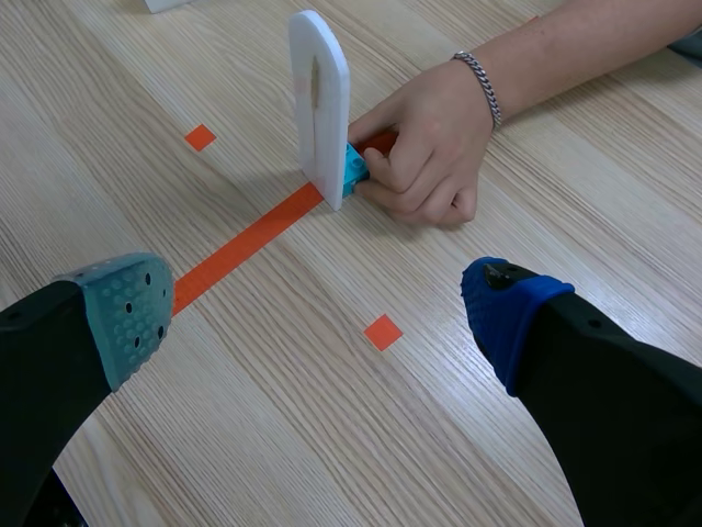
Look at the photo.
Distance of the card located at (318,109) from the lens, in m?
0.248m
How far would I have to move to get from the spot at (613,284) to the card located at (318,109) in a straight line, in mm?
247mm
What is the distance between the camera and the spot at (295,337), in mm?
294mm
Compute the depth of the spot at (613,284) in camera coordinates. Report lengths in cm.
31.6cm
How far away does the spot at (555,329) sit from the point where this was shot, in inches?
3.4in
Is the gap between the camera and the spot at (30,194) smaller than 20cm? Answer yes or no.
no
